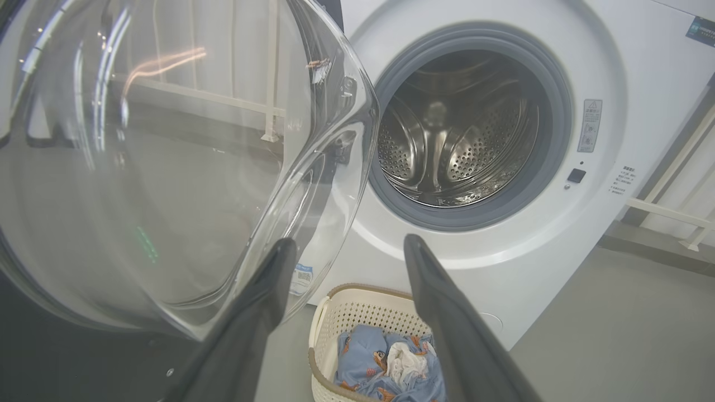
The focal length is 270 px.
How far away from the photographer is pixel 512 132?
0.454m

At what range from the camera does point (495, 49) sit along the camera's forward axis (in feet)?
1.235

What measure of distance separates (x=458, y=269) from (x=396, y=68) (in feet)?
1.253

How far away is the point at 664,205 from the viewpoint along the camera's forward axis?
121.3 centimetres

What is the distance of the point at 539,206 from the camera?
0.473 metres

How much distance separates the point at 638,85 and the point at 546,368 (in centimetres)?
62.5

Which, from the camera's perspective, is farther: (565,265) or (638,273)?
(638,273)

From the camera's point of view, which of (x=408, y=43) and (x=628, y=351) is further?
(x=628, y=351)

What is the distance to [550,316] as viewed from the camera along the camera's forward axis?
0.780 meters

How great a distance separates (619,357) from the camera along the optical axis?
698 mm

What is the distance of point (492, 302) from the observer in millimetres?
558

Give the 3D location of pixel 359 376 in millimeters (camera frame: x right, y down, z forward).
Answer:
(6, 324, 486)

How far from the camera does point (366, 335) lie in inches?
21.75

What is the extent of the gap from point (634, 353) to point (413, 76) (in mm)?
972

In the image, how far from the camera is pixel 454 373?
0.216 feet

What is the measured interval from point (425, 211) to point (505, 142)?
0.180 meters

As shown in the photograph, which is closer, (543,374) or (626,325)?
(543,374)

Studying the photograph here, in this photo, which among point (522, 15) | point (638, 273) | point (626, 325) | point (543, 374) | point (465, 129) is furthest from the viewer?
point (638, 273)

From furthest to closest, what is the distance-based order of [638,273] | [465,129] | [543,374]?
1. [638,273]
2. [543,374]
3. [465,129]

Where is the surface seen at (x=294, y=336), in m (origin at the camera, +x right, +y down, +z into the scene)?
(-0.129, 0.302, 0.579)

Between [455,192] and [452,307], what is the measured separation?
1.529 ft

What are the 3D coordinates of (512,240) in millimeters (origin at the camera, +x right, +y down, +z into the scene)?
(288, 86, 507)

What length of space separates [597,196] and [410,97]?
0.339 m
